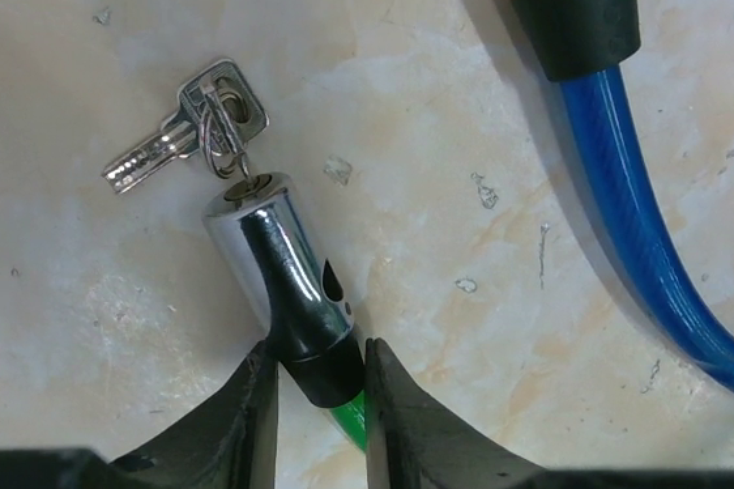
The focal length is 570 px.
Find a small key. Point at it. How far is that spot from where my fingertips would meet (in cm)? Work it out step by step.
Where the fingertips would meet: pixel (321, 354), depth: about 14.9 cm
Small key: pixel (171, 144), depth: about 13.3 cm
Ahead = object depth - fingertip depth = 13.3 - 14.9 = -1.6 cm
Right of the fingertips: about -3.5 cm
Down from the fingertips: about -5.1 cm
Distance = sqrt(ahead^2 + right^2 + down^2) = sqrt((-1.6)^2 + (-3.5)^2 + (-5.1)^2) = 6.4 cm
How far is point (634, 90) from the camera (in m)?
0.140
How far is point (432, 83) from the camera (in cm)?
13.4
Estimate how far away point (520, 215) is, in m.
0.148
